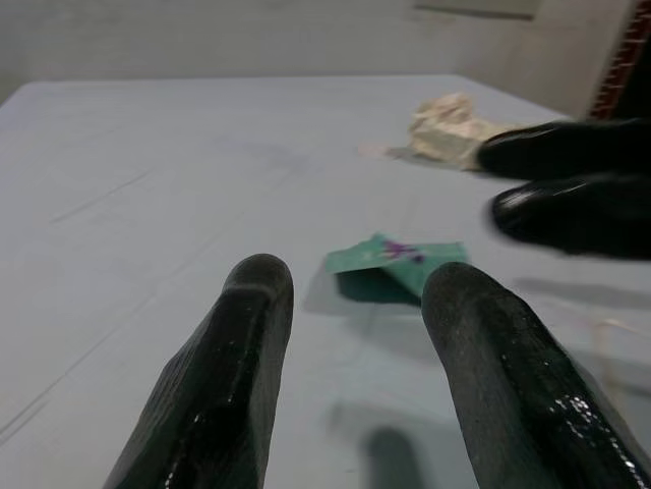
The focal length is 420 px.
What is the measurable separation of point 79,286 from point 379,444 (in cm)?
17.2

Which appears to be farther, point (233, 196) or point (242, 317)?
point (233, 196)

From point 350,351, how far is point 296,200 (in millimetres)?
159

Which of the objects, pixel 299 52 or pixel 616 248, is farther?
pixel 299 52

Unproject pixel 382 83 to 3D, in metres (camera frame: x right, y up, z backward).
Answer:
(0.112, 0.335, -0.840)

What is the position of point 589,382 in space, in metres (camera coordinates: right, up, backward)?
(0.039, -0.021, -0.061)

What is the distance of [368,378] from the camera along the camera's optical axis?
0.591 ft

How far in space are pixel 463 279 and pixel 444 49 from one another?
3.004 feet

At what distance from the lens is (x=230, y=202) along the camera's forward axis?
0.31 metres

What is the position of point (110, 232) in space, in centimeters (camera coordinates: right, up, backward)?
(-14.2, 0.9, -26.4)

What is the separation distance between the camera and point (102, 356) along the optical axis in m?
0.18

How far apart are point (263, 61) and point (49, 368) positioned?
835 mm

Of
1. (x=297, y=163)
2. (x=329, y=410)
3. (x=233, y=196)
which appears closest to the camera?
(x=329, y=410)

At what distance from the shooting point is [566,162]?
174 millimetres

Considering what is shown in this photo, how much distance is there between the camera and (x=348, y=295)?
22.4 centimetres

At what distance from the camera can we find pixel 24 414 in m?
0.15

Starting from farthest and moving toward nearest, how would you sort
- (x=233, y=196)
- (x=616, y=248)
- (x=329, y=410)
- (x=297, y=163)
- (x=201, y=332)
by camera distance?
(x=297, y=163) > (x=233, y=196) > (x=329, y=410) > (x=616, y=248) > (x=201, y=332)

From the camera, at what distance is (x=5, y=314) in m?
0.20

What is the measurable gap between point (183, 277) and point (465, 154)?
29.2 centimetres

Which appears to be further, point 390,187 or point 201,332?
point 390,187

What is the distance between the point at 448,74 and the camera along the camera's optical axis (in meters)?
0.89

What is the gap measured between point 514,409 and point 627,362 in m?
0.19

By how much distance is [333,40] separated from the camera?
858 mm
